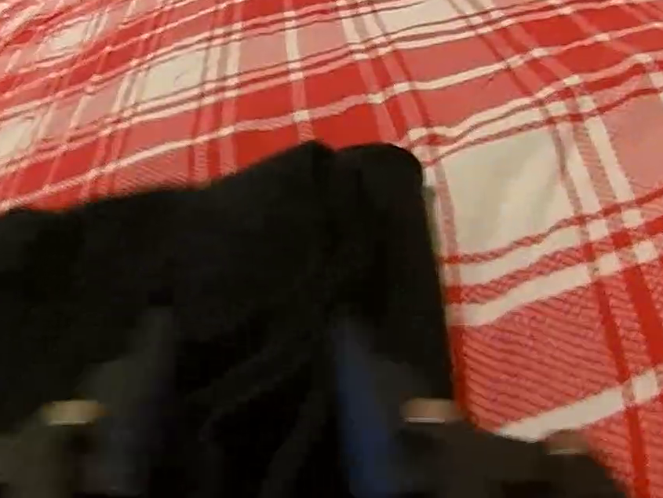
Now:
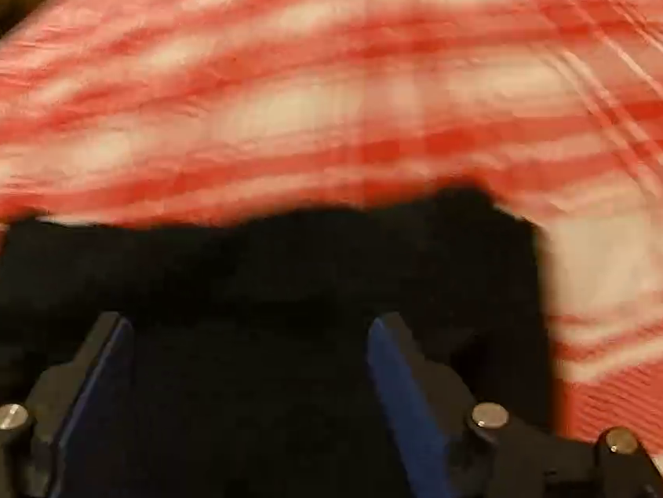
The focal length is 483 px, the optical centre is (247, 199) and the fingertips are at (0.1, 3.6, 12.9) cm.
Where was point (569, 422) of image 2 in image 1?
[473, 370]
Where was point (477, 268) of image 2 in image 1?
[353, 212]
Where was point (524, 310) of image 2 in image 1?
[414, 256]
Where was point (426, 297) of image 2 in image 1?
[302, 253]
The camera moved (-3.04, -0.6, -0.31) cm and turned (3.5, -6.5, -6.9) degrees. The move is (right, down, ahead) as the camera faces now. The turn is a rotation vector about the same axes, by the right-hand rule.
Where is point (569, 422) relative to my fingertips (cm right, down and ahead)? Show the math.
Same point in image 1: (473, 370)
Lens distortion: too large to triangulate
Depth by eye ≈ 12.0 cm
Right of the camera ≈ 10.6 cm
Down from the camera ≈ 7.3 cm
Offset = (right, down, depth) - fingertips = (10.6, 7.3, 12.0) - (0.1, 3.6, 12.9) = (10.5, 3.7, -0.9) cm
Would the fingertips close on that exact spot? no
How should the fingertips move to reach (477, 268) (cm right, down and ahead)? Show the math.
Same point in image 1: (353, 212)
Lens distortion: too large to triangulate
Depth by eye ≈ 17.2 cm
Right of the camera ≈ 9.0 cm
Down from the camera ≈ 2.7 cm
Offset = (right, down, depth) - fingertips = (9.0, 2.7, 17.2) - (0.1, 3.6, 12.9) = (8.9, -0.9, 4.3) cm
Would the fingertips close on that exact spot? no
